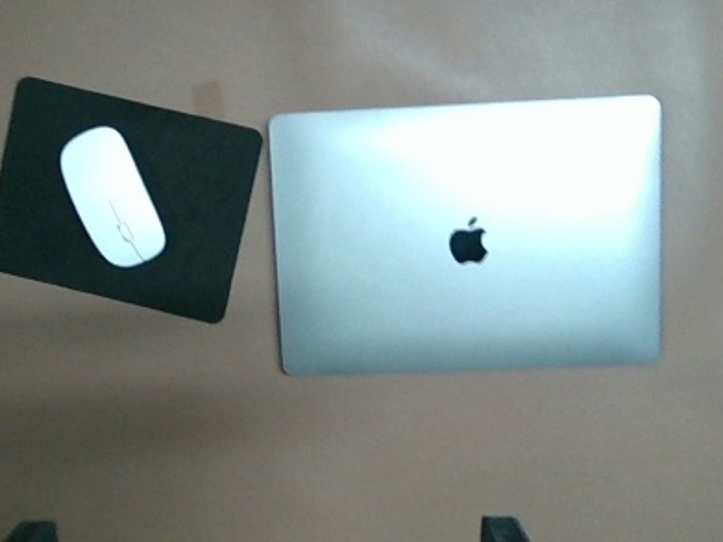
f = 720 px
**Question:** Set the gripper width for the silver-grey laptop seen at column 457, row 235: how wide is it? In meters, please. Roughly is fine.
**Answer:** 0.21 meters

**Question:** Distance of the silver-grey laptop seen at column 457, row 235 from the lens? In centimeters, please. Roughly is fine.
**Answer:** 57 centimeters

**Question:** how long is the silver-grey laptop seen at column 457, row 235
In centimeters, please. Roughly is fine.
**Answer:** 30 centimeters

